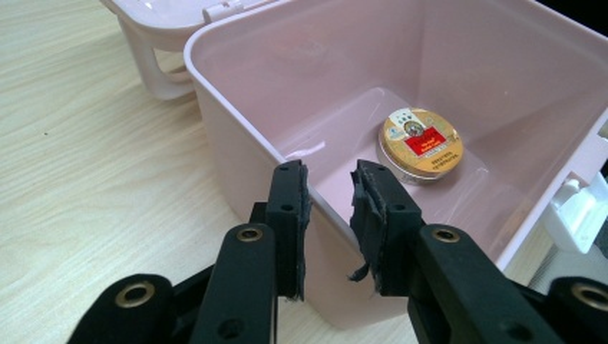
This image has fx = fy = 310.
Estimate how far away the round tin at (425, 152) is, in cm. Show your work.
True size ≈ 6.6 cm
Edges: (387, 118), (447, 172)
Size in the image = √((447 - 387)² + (172 - 118)²) = 81 px
Distance = focal length · true size / size in the image = 310 · 6.6 / 81 = 25.3 cm
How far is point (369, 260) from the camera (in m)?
0.086
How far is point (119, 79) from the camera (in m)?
0.293
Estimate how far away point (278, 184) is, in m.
0.089
